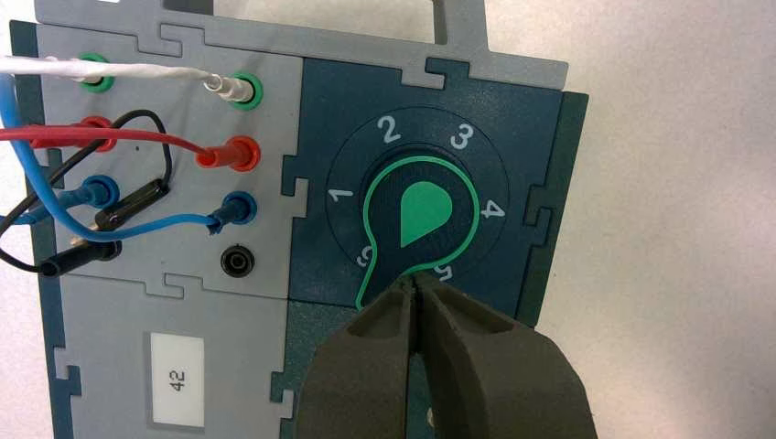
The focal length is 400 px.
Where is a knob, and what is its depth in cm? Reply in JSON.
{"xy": [423, 216], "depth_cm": 14.0}
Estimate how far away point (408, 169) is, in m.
0.138
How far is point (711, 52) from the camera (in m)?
0.228
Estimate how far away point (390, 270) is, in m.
0.150
